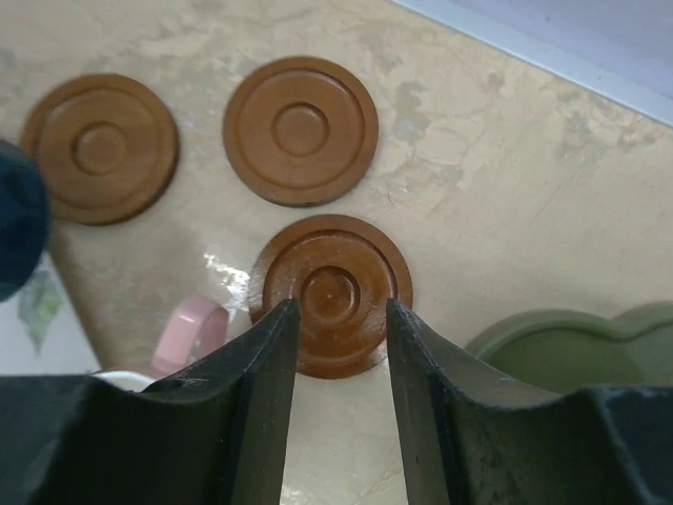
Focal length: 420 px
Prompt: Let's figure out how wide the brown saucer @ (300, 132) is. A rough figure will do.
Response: 11 centimetres

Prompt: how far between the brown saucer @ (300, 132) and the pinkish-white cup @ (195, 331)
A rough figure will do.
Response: 17 centimetres

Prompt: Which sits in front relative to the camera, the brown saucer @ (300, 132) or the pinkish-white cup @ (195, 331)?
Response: the pinkish-white cup

